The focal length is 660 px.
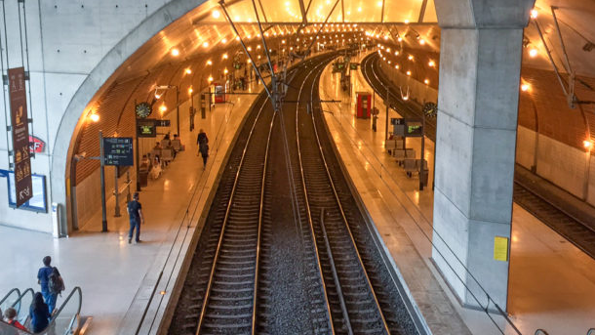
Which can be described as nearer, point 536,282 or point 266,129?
point 536,282

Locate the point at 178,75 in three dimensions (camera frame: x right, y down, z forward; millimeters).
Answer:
(-4890, -3782, 27009)

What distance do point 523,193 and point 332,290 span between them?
10673mm

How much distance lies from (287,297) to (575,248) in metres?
7.25

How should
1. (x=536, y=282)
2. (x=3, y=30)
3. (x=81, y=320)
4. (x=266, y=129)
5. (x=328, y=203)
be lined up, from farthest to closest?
(x=266, y=129) → (x=328, y=203) → (x=3, y=30) → (x=536, y=282) → (x=81, y=320)

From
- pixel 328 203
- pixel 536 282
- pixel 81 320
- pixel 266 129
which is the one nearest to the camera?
pixel 81 320

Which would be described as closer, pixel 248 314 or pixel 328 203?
pixel 248 314

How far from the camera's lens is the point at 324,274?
1395 cm

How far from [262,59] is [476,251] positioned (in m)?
48.1

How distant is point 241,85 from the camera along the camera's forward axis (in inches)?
2022

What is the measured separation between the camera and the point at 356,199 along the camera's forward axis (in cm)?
1994

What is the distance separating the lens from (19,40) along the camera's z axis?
51.2 feet

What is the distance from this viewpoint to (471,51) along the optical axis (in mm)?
11320

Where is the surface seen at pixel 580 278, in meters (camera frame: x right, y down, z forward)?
(5.78, 2.27, 13.51)

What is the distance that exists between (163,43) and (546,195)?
12814mm

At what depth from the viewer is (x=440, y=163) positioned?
44.3 feet

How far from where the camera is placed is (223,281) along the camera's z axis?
13.7 metres

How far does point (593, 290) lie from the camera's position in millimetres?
12898

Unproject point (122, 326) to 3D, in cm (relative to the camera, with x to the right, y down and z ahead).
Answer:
(-295, 268, 1101)

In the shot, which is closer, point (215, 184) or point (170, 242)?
point (170, 242)

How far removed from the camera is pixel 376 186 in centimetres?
2119

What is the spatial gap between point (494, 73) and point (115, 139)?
9.27m

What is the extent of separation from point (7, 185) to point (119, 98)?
4.00 m
